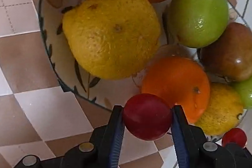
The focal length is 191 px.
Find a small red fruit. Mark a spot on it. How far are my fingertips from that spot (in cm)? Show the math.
Where the fingertips would meet: at (146, 110), depth ≈ 13.1 cm
Small red fruit: at (147, 116), depth ≈ 10.6 cm
Ahead = object depth − fingertip depth = 10.6 − 13.1 = -2.5 cm
Right of the fingertips ≈ 0.1 cm
Down from the fingertips ≈ -0.3 cm
Total distance = √(ahead² + right² + down²) = √((-2.5)² + 0.1² + (-0.3)²) = 2.5 cm
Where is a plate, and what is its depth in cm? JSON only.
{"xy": [57, 48], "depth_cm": 12.7}
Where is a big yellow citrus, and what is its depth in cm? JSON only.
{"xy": [111, 33], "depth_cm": 10.0}
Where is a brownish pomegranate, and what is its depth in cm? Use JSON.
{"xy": [230, 51], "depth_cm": 16.7}
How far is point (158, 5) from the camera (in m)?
0.179
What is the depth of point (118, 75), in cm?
11.8
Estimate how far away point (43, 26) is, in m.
0.114
